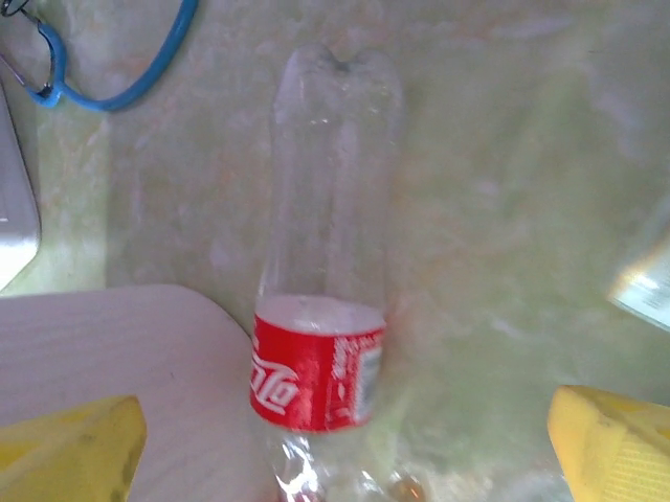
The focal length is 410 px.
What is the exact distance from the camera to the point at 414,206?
0.203 metres

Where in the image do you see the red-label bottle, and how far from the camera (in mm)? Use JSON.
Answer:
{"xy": [319, 371], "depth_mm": 171}

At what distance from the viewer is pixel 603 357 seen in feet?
0.542

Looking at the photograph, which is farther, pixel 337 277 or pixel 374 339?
pixel 337 277

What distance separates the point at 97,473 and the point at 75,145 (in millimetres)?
367

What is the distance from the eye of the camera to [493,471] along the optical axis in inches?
7.56

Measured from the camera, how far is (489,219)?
185 mm

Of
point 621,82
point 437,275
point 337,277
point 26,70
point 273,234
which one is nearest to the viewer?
point 621,82

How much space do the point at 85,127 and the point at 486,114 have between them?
33.6cm

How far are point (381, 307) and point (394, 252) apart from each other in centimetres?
3.1

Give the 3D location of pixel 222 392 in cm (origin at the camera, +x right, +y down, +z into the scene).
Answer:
(-6.4, 7.8, 22.3)

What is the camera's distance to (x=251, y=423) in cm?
23.2

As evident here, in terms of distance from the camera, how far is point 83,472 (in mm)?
74

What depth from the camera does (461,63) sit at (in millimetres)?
186

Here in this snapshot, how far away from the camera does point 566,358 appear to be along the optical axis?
17.2 cm

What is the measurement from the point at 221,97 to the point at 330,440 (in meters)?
0.225

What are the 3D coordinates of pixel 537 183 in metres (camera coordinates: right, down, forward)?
(0.085, -0.029, 0.173)

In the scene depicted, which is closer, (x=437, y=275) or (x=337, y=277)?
(x=437, y=275)
